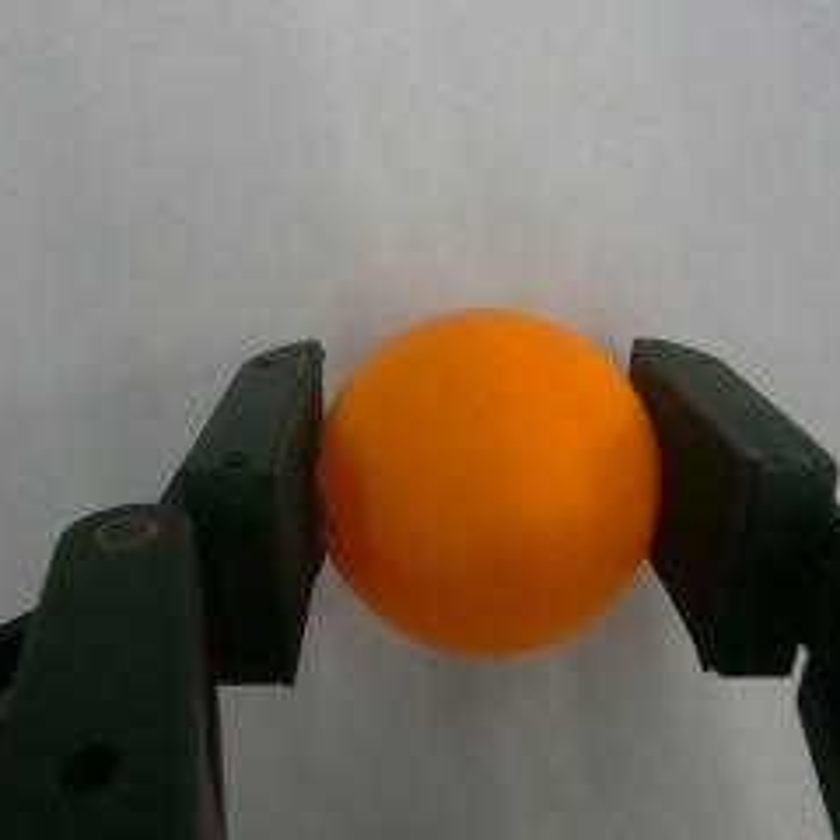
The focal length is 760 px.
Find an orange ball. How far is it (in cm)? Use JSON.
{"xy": [488, 463], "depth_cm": 8.5}
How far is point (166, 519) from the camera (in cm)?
7.4
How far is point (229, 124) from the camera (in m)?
0.11
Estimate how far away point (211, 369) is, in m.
0.11
